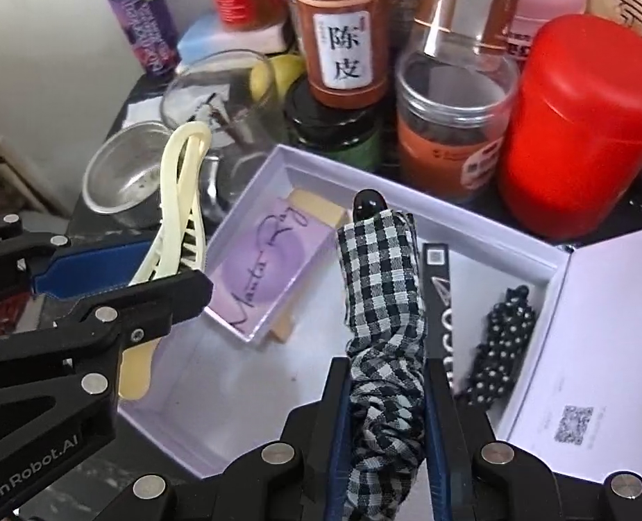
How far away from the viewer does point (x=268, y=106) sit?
275 mm
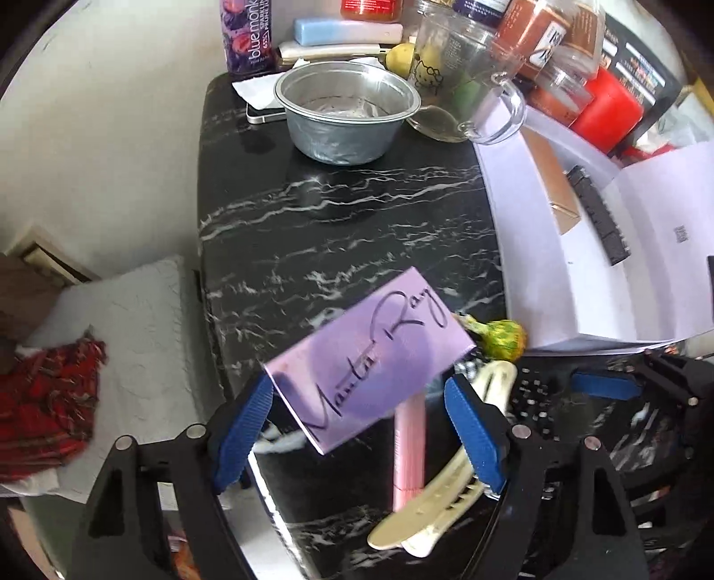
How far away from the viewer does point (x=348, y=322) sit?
127 mm
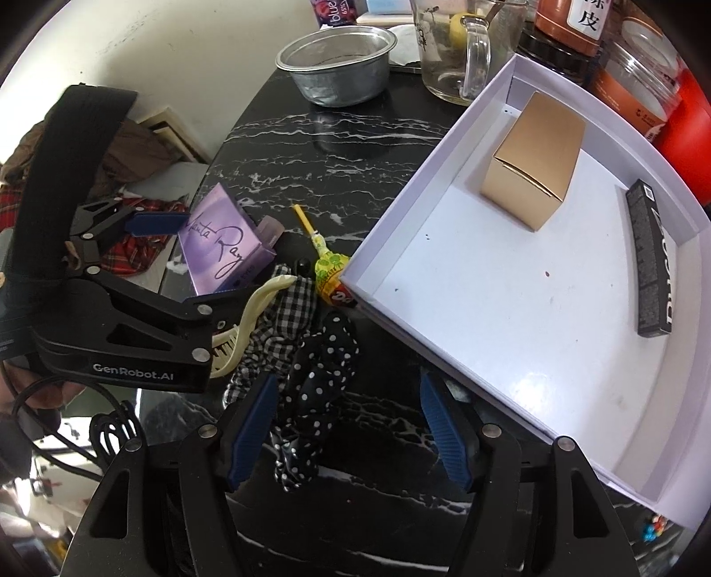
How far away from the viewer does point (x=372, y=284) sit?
134 mm
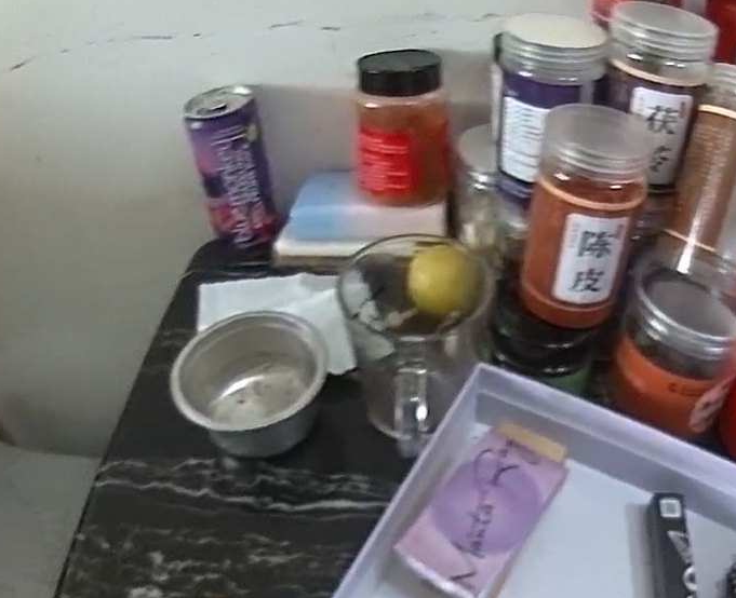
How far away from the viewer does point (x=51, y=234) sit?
643 mm
